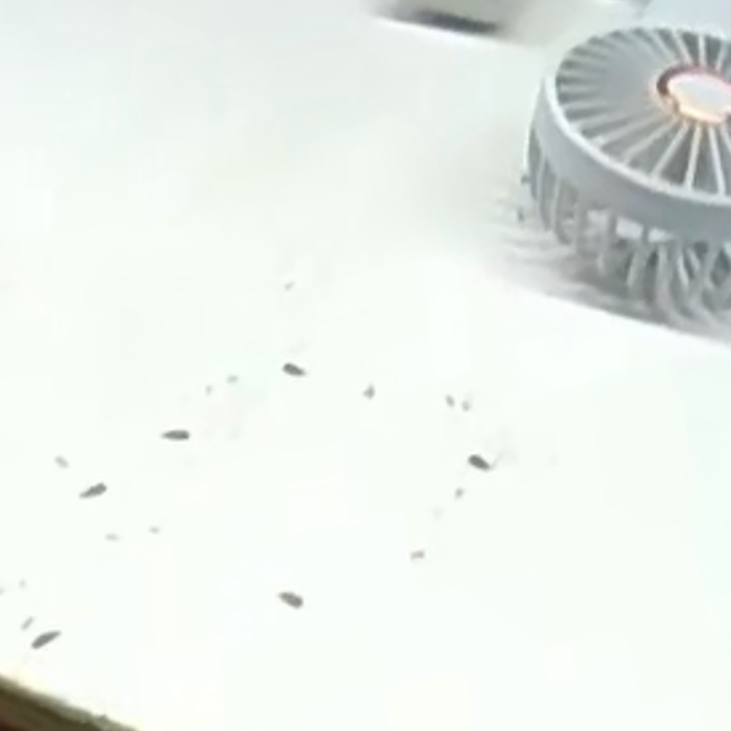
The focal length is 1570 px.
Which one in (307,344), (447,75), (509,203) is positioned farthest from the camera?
(447,75)

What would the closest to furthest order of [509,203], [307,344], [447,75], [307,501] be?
[307,501], [307,344], [509,203], [447,75]

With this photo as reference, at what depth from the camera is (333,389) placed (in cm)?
42.1

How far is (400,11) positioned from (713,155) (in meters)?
0.168

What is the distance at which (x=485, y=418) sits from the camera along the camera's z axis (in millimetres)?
418

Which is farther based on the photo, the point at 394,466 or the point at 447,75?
the point at 447,75

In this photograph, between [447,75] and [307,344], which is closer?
[307,344]

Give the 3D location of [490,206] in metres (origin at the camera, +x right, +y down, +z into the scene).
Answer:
(0.038, -0.049, 0.481)

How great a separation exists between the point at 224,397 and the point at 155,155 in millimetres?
245

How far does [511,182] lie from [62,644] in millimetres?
207

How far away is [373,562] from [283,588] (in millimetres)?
23

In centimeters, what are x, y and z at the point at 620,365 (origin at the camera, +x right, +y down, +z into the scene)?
(6.9, 0.0, 42.9)

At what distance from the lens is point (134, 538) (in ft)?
1.253

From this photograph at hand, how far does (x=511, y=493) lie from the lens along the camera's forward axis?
15.69 inches

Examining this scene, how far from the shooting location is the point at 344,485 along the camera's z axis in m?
0.397

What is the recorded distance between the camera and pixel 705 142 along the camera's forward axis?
431 millimetres

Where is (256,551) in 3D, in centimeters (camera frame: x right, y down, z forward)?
(-2.6, 4.5, 38.0)

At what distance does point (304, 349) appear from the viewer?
43.0 cm

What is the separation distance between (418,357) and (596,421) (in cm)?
5.1

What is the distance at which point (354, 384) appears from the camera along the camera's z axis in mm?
422

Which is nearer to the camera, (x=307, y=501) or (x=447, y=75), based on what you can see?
(x=307, y=501)

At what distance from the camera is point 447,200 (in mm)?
486

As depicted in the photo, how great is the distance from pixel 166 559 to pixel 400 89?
228 mm
